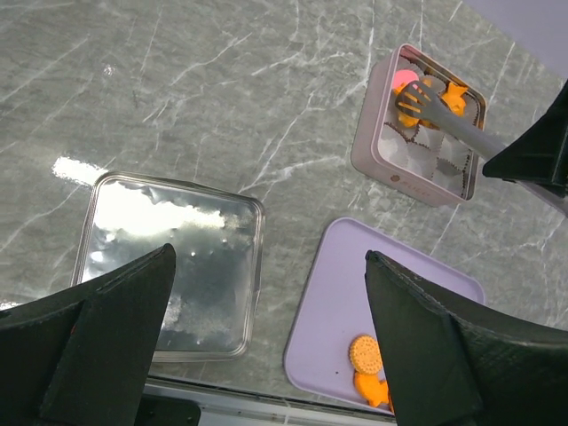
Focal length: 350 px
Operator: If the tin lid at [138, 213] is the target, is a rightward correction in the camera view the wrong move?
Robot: yes
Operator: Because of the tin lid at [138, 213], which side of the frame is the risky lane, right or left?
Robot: left
